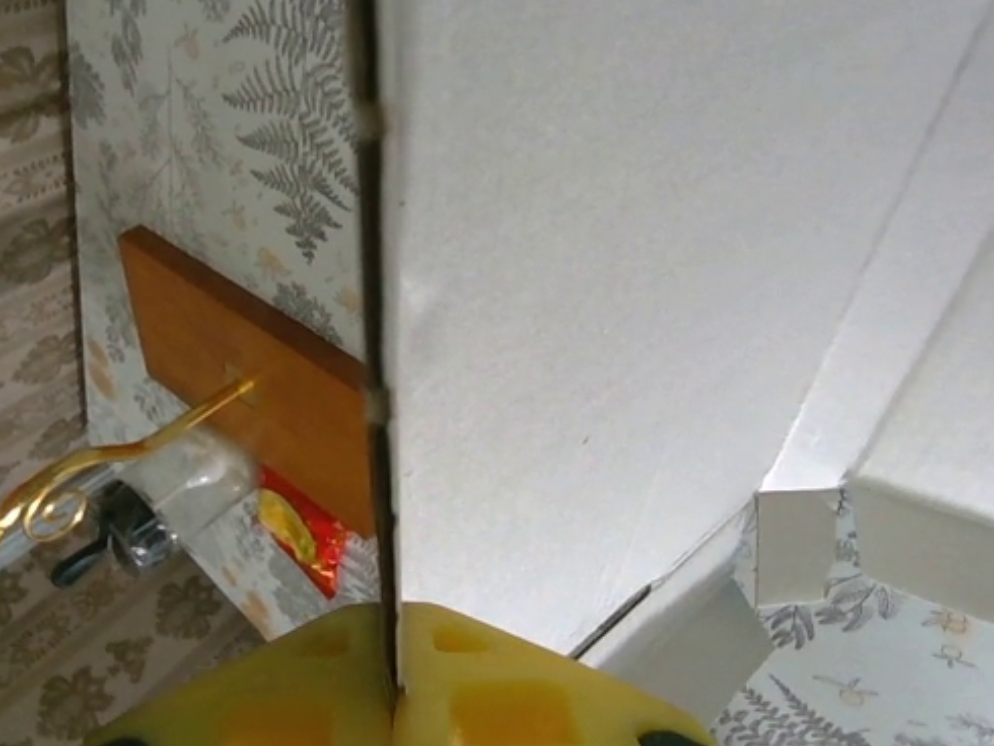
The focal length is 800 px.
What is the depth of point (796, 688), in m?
0.322
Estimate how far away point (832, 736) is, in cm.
32.2
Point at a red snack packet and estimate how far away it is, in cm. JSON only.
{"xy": [309, 536], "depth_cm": 51.5}
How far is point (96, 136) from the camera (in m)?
0.482
